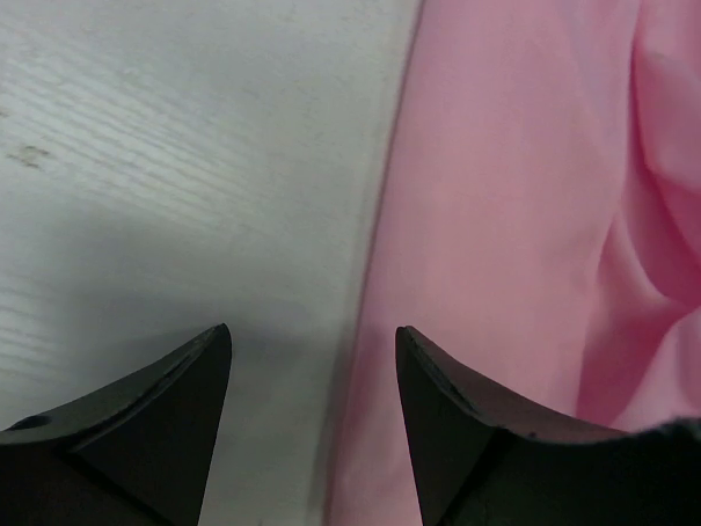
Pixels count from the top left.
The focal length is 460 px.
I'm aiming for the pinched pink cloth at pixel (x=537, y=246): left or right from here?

right

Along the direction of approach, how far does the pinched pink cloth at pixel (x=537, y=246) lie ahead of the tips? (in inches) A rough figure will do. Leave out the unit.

2

